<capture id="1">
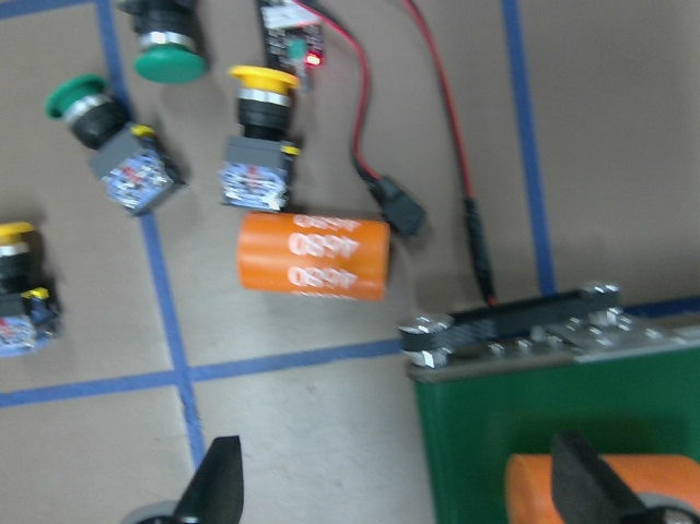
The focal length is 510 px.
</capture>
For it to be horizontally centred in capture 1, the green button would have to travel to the right.
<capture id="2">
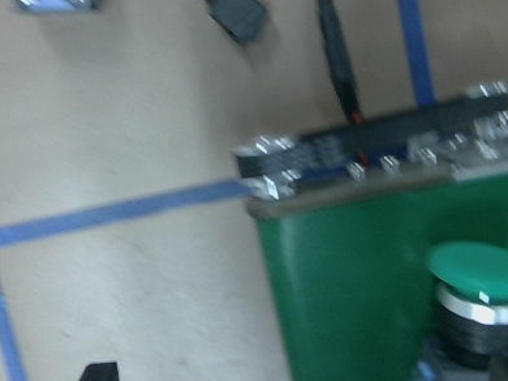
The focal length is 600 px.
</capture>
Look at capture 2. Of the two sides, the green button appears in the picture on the right.
